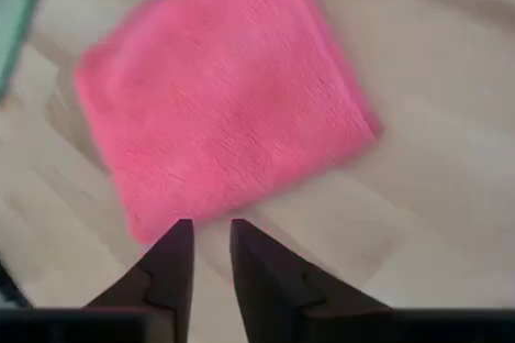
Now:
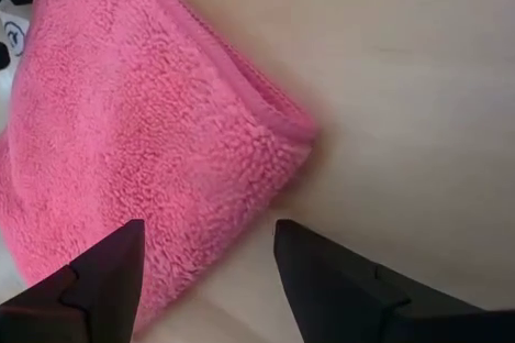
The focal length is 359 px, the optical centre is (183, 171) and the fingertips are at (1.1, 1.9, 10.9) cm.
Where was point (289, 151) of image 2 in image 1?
[370, 137]
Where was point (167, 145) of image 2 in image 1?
[285, 110]
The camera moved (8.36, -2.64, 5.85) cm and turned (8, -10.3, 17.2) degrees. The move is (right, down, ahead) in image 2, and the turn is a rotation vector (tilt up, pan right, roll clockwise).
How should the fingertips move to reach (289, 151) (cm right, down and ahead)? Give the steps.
In image 1: (370, 137)
Lens distortion: small
With the camera's turn undone = (370, 137) rotated by (-8, 10.3, -17.2) degrees = (443, 116)
Shift in x = 443 - 289 = 154 px
Pixels from centre = 443 - 183 = 260 px
Depth = (focal length · move right - pixels from centre · move ahead) / shift = (359 · 8.36 - 260 · 5.85) / 154 = (3001.24 - 1521) / 154 = 1480.24 / 154 = 9.6 cm
Right of the camera = (x - centre x) · depth / focal length = (289 - 183) · 9.6 / 359 = 2.8 cm
Down from the camera = (y - centre y) · depth / focal length = (151 - 171) · 9.6 / 359 = -0.5 cm
Offset = (right, down, depth) - fingertips = (2.8, -0.5, 9.6) - (1.1, 1.9, 10.9) = (1.7, -2.4, -1.3) cm
Between the fingers? no
